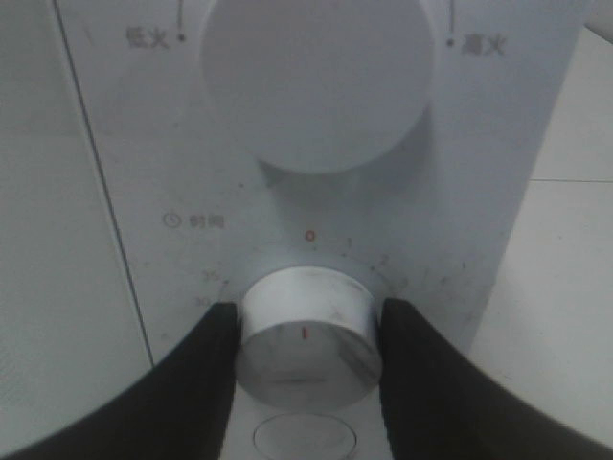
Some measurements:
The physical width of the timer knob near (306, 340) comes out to 3.1 cm.
